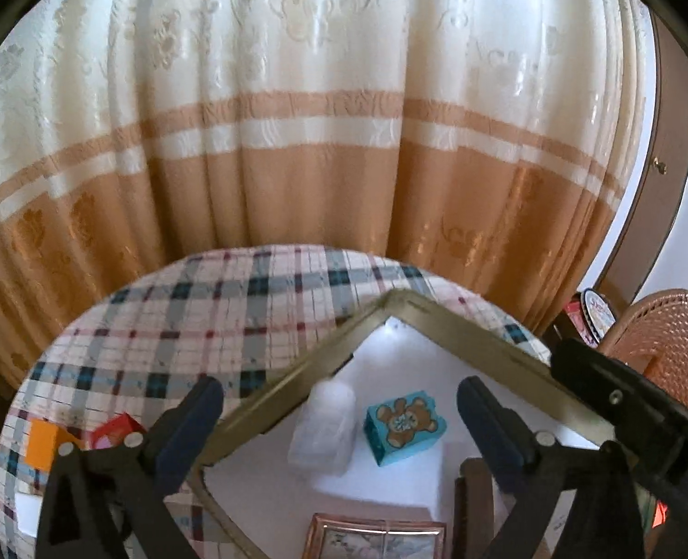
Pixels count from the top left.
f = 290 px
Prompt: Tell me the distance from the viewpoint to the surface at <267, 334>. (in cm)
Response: approx. 23.7 centimeters

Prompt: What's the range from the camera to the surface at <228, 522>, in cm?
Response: approx. 11.4 centimeters

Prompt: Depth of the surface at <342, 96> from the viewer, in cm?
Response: approx. 27.0 centimeters

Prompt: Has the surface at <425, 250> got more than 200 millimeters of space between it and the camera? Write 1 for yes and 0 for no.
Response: 1

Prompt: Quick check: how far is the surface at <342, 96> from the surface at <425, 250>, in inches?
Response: approx. 10.4 inches

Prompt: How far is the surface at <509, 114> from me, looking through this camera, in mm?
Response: approx. 347 millimeters

